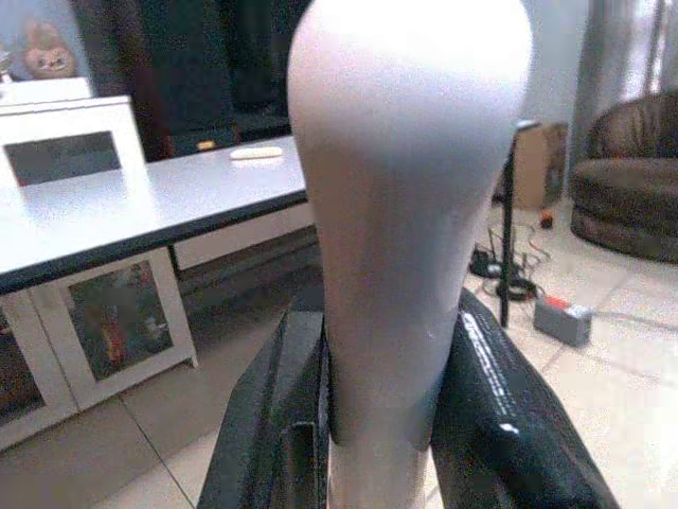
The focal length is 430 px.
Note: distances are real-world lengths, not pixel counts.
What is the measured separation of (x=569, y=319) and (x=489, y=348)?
4.294ft

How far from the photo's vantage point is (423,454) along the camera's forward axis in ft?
0.281

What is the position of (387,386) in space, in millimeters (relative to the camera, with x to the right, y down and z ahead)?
(7, 21, 67)

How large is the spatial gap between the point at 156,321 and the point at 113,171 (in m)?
0.424

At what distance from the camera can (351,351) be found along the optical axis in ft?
0.217

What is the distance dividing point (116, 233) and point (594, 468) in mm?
570

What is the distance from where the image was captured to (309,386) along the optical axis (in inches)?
2.52

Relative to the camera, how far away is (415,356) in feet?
0.208

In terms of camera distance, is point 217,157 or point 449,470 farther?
point 217,157

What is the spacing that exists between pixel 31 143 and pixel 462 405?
3.765 feet

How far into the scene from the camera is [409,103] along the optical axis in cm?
5.5

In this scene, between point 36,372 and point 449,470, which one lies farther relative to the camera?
point 36,372

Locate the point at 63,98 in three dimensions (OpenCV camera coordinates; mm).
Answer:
(-643, -353, 989)

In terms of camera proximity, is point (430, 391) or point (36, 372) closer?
point (430, 391)

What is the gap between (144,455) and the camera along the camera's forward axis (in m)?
0.989

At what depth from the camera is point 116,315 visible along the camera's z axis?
1.123 m

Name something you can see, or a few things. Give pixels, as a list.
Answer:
- pale broom handle (408,211)

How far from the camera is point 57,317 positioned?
3.378 feet
